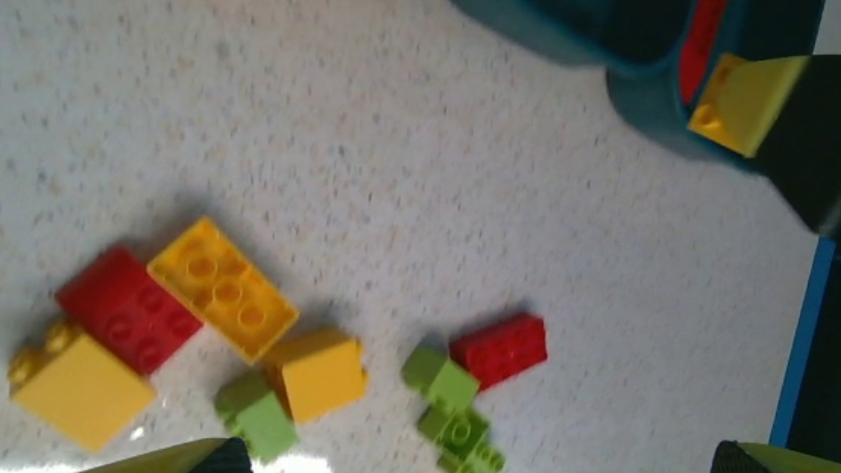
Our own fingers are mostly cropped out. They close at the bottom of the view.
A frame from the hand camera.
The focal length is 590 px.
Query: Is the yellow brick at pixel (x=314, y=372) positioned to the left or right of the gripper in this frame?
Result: That's left.
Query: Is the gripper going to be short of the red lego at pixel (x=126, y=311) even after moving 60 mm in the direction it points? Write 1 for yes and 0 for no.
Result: 1
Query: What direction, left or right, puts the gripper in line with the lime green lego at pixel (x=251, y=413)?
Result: Left.
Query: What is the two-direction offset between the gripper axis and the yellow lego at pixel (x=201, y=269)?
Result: To line the gripper up with the yellow lego at pixel (x=201, y=269) in its own frame, it should move 12.2 cm left and 4.9 cm down.
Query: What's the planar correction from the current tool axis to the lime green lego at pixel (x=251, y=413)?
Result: Move 10.3 cm left and 11.2 cm down.
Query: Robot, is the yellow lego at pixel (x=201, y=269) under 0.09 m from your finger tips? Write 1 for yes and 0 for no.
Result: 0
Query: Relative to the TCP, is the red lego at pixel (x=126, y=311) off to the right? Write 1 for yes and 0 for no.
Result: 0
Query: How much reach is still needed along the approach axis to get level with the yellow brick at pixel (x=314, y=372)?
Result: About 15.6 cm along the axis.
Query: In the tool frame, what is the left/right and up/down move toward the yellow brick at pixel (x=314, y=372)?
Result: Move the gripper 7.9 cm left and 10.5 cm down.
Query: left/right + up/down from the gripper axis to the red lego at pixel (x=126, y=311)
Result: The alignment correction needed for the red lego at pixel (x=126, y=311) in the end effector's frame is 14.5 cm left and 5.7 cm down.
